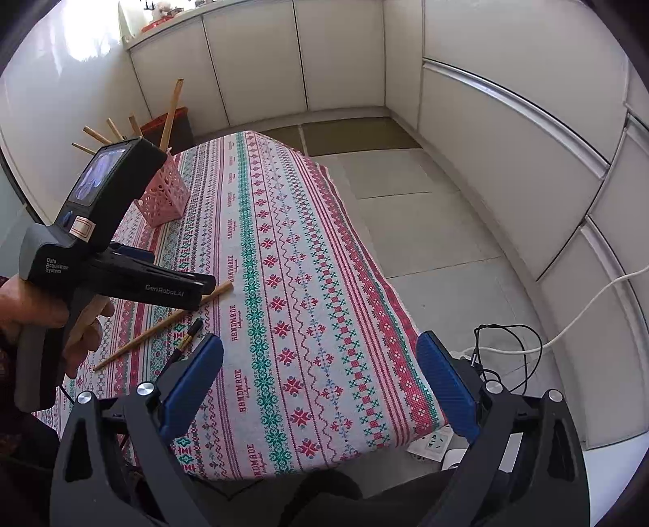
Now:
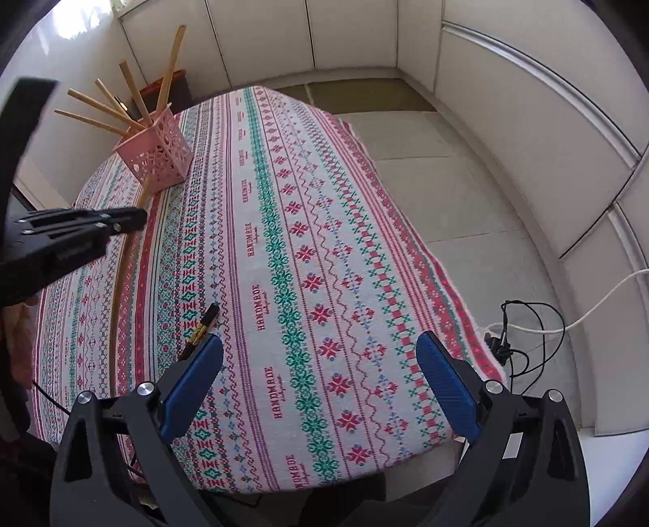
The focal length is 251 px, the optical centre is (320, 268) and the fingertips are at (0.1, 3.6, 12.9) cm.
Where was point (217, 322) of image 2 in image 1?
[201, 334]
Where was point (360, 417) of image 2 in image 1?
[310, 414]
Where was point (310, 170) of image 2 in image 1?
[285, 211]
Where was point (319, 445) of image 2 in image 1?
[275, 437]
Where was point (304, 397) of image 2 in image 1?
[264, 394]
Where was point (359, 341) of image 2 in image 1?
[311, 351]
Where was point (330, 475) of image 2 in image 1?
[284, 465]
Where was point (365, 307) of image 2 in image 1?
[318, 324]
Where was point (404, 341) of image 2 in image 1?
[349, 352]
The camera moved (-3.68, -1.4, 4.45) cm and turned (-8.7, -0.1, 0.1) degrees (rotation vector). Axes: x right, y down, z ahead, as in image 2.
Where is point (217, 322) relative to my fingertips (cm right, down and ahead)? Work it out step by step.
In image 1: (201, 334)
Lens distortion: too large to triangulate
Estimated depth ≈ 20.1 cm
Right of the camera ≈ -8.9 cm
Down from the camera ≈ 4.7 cm
From the fingertips = (right, down, depth) - fingertips = (-8.9, 4.7, 20.1) - (0.1, 3.6, 12.9) = (-9.0, 1.1, 7.2) cm
Is that point where the fingertips would close? no
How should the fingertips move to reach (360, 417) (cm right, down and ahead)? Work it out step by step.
In image 1: (310, 414)
Lens distortion: too large to triangulate
Estimated depth ≈ 15.4 cm
Right of the camera ≈ 2.8 cm
Down from the camera ≈ 10.7 cm
From the fingertips = (right, down, depth) - fingertips = (2.8, 10.7, 15.4) - (0.1, 3.6, 12.9) = (2.7, 7.1, 2.5) cm
Is that point where the fingertips would close? no
